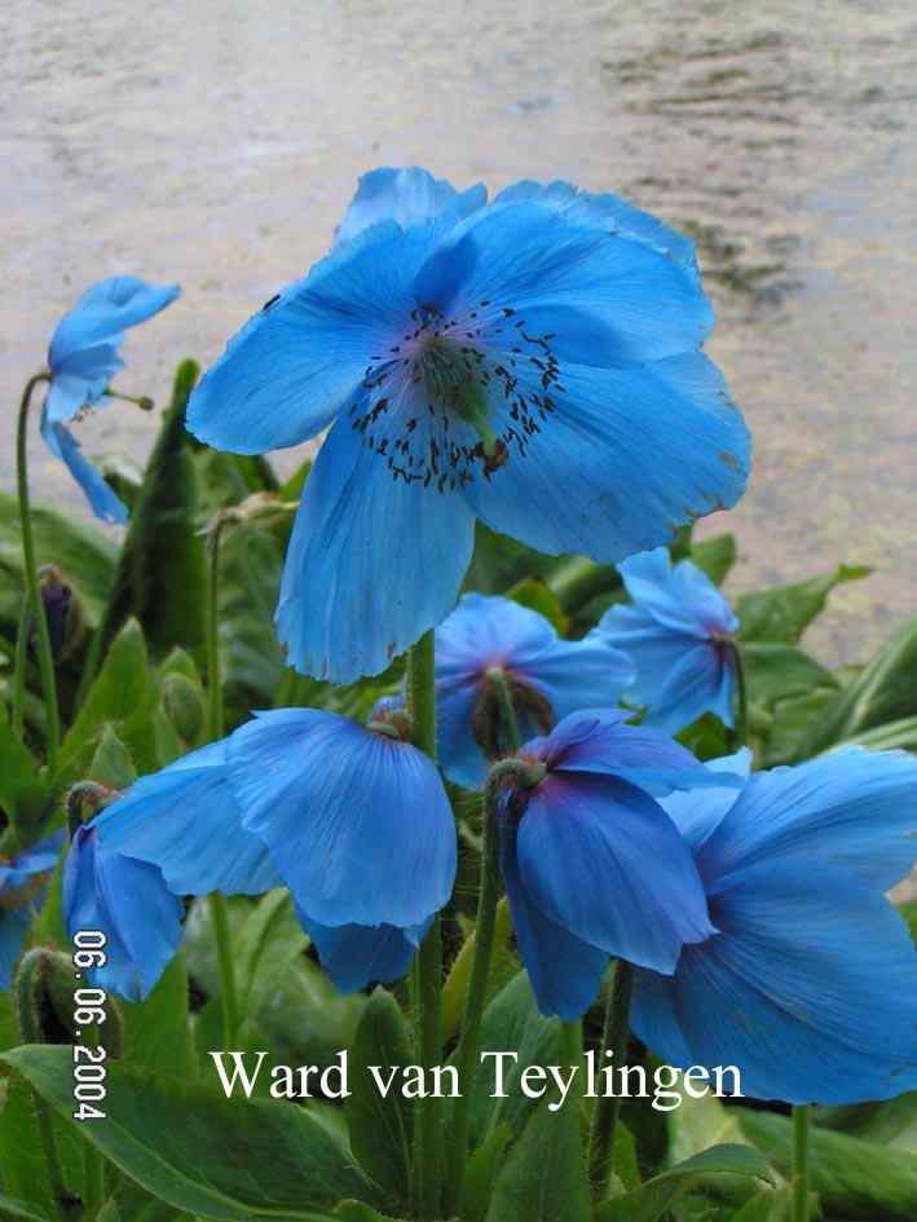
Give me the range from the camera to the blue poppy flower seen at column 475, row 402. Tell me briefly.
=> The depth is 0.443 m.
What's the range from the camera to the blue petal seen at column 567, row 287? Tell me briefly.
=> Its depth is about 0.423 m.
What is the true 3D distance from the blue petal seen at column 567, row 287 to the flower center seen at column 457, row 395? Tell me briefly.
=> Close to 0.037 m.
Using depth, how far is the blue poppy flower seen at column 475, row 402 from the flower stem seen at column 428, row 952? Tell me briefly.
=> About 0.115 m, straight-line.
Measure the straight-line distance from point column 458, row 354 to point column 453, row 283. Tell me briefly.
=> 0.019 m
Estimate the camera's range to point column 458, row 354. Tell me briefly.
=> 0.444 m or so.
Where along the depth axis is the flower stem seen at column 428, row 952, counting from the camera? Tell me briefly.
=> Roughly 0.462 m from the viewpoint.
